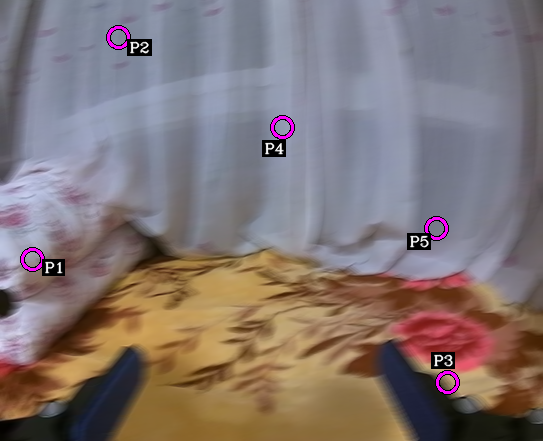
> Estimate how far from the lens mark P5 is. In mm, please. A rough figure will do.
640 millimetres
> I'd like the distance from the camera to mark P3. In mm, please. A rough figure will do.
328 millimetres
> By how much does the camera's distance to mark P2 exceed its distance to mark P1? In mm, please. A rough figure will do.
213 millimetres
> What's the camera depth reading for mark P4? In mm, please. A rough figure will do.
638 millimetres
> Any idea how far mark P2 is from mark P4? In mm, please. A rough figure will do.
523 millimetres
